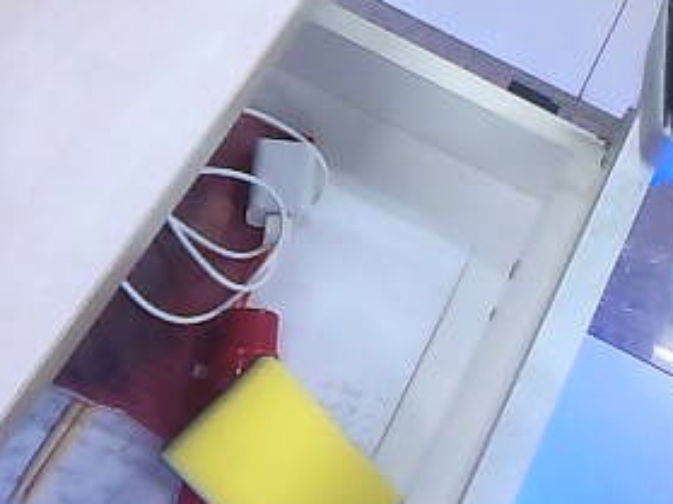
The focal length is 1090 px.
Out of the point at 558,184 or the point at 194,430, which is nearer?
the point at 194,430

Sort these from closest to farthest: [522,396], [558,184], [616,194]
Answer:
1. [522,396]
2. [616,194]
3. [558,184]

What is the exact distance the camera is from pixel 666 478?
1214mm

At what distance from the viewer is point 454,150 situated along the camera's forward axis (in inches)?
26.96

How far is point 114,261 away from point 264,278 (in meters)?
0.164

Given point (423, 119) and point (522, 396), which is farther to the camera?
point (423, 119)

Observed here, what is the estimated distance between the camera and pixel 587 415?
123.8 centimetres

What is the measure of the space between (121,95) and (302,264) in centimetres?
18.6

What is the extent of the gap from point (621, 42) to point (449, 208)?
92.6 cm

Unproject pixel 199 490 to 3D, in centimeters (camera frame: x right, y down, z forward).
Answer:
(-6.4, 11.4, 54.5)

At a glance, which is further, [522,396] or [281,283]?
[281,283]

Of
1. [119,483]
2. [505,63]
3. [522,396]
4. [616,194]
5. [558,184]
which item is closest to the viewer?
[522,396]

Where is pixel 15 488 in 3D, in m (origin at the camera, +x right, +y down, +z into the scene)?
(-0.158, 0.117, 0.584)

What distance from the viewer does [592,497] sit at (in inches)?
47.20

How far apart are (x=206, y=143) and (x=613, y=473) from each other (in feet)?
2.807

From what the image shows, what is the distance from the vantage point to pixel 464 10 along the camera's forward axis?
1.491 meters

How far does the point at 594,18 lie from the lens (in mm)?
1508

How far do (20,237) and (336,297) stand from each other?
0.725 ft

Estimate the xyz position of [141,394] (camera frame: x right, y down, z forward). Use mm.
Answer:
(-101, 74, 598)

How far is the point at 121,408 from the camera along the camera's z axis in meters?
0.595

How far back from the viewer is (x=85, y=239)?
18.33 inches

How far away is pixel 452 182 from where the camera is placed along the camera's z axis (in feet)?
2.239

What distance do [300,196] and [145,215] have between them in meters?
0.183
